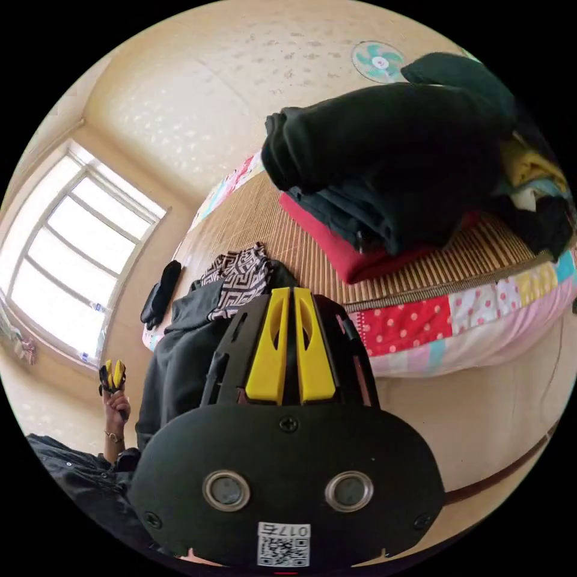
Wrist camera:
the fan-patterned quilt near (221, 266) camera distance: Not in this picture.
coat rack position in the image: Coat rack not visible.
